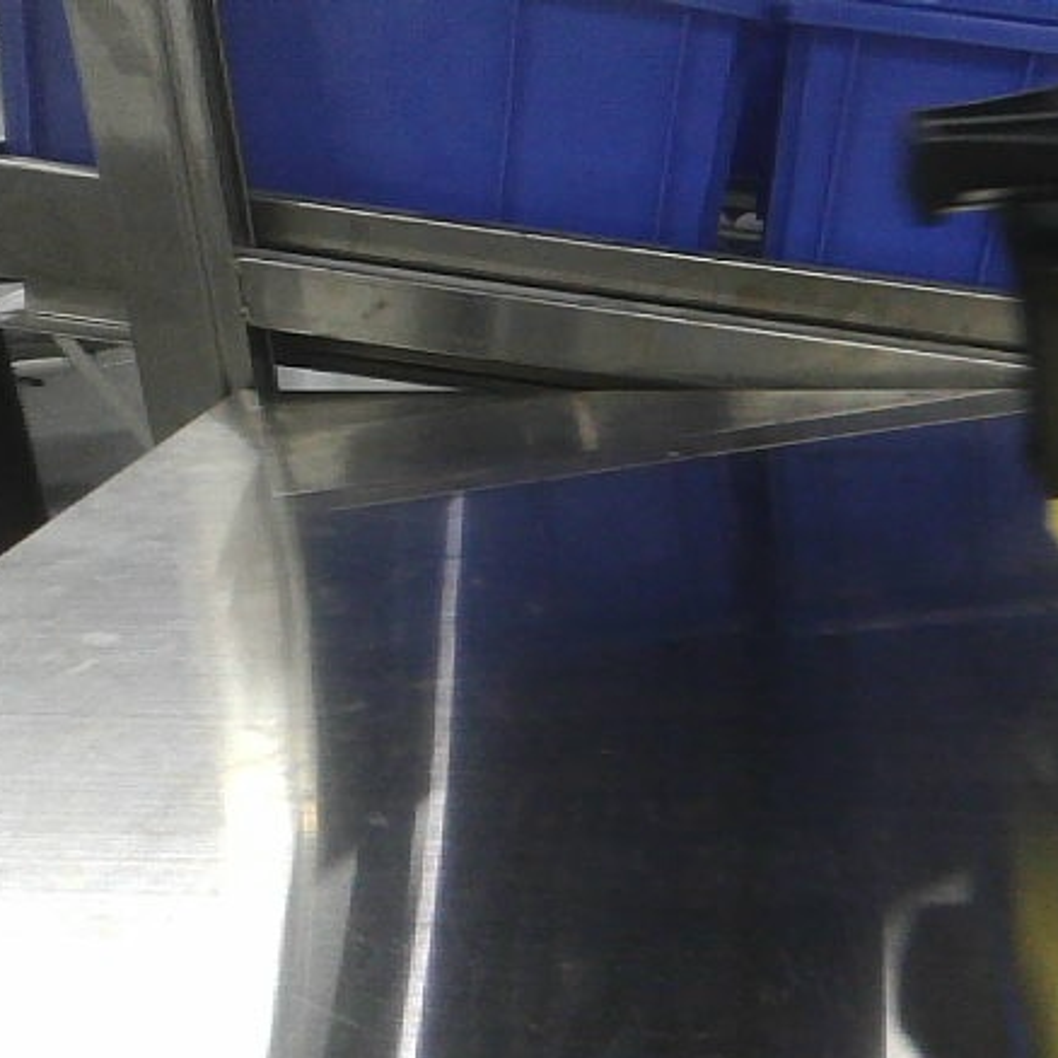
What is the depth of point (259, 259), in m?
0.703
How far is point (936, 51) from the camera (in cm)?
68.3
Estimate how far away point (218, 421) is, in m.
0.701
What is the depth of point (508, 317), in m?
0.683
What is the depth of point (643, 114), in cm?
73.1
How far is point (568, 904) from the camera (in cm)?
28.2
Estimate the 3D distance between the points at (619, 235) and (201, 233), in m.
0.251
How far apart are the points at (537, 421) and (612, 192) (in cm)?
16.2
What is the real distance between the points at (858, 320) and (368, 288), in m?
0.288
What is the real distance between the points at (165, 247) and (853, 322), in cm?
39.8
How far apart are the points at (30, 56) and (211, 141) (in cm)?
17.9
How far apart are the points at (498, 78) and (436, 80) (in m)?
0.039
